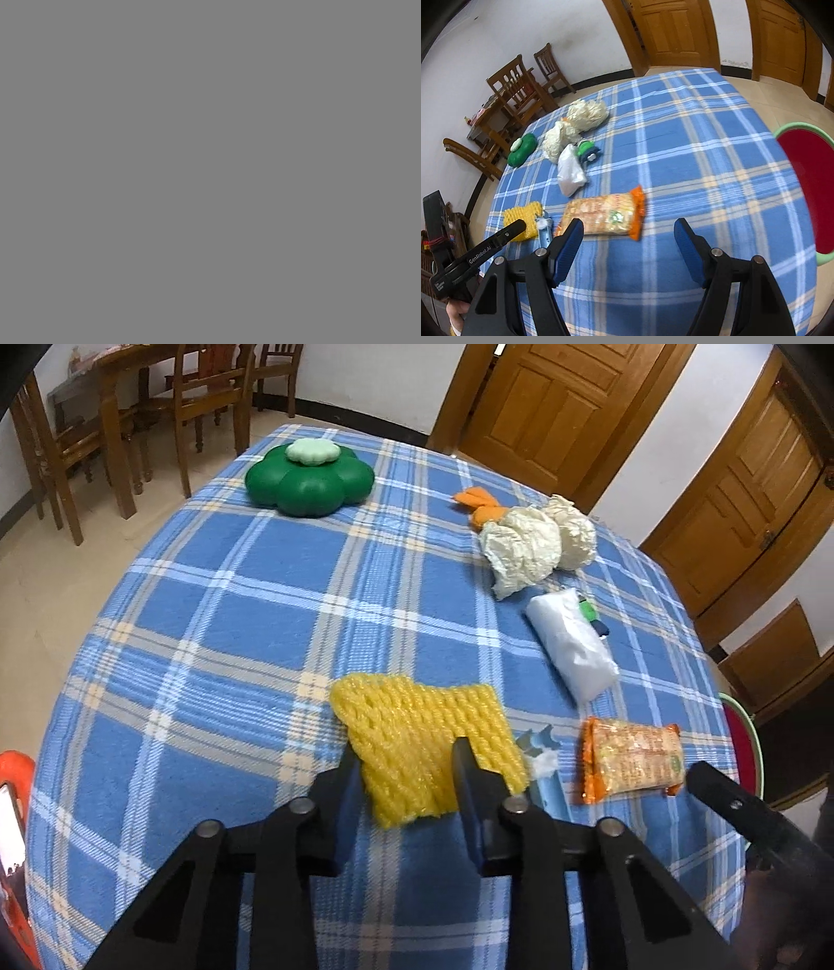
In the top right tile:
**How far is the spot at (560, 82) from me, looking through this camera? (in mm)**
1933 millimeters

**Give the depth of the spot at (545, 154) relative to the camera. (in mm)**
235 millimeters

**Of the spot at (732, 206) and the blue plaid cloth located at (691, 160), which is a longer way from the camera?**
The blue plaid cloth located at (691, 160)

